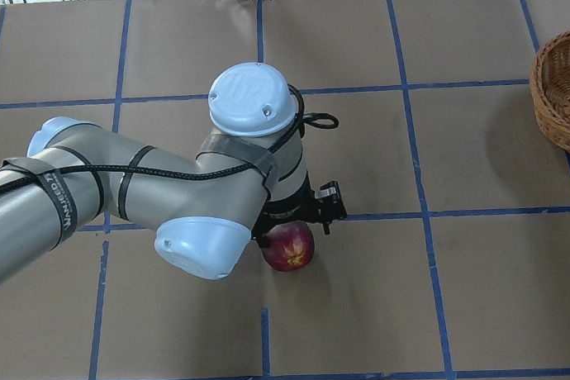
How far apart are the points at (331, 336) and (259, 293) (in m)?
0.12
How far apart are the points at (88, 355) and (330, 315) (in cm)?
34.7
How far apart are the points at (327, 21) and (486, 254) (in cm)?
49.8
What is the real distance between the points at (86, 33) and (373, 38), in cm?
52.1
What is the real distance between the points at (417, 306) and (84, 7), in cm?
81.2
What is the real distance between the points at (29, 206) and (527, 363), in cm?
66.7
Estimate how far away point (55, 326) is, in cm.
83.3
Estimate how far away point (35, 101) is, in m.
1.00
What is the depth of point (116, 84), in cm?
100.6
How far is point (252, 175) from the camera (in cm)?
51.3
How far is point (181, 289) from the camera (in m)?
0.84
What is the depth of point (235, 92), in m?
0.52
